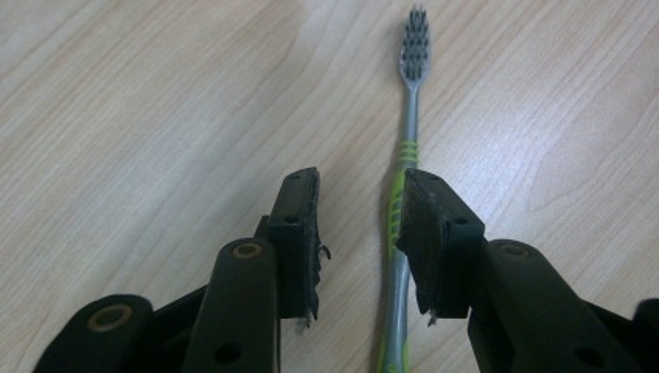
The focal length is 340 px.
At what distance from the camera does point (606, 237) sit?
0.492 ft

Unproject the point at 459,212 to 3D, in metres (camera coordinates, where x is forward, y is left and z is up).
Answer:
(0.079, -0.030, -0.006)

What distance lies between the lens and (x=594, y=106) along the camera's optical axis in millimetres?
152

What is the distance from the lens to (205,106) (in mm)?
152

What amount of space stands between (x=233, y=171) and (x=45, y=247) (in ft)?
0.299

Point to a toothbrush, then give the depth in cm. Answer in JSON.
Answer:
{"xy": [407, 146], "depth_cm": 14.5}

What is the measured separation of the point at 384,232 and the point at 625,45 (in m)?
0.140

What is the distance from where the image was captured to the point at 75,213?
15.1cm

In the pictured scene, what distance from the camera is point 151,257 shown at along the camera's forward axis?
0.492 ft

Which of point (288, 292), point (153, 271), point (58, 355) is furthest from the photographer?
point (153, 271)

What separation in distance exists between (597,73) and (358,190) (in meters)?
0.122

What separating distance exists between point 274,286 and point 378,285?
0.095 meters

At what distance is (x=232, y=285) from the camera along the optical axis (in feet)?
0.206

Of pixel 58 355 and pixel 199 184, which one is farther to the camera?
pixel 199 184

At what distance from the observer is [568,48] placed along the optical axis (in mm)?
153

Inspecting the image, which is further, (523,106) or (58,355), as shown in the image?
(523,106)

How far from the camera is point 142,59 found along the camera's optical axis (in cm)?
15.3

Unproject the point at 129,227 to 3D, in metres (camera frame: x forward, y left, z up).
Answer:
(0.150, 0.090, -0.018)
